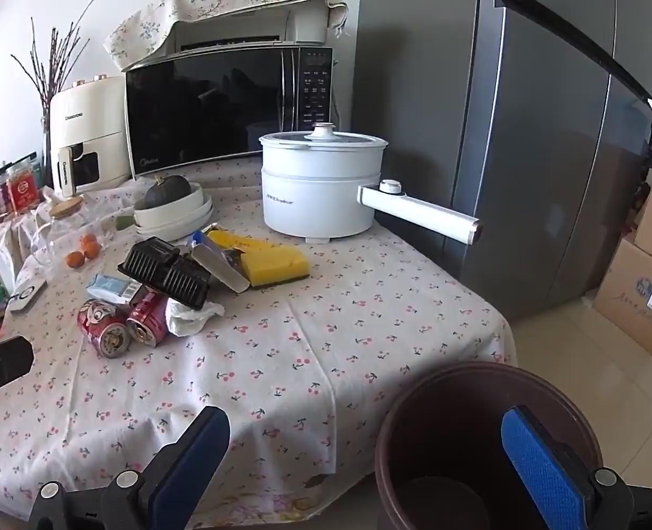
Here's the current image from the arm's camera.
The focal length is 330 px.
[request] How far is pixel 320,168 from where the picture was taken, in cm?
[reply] It's roughly 51 cm from the lens.
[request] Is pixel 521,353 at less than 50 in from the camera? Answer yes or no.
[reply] yes
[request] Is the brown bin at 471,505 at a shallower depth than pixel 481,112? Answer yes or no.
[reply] yes
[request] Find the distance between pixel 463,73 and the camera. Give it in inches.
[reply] Approximately 20 in.
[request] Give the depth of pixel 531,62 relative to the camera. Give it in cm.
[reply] I'd estimate 43 cm.
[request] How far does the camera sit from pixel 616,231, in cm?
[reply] The camera is 84 cm from pixel 616,231.
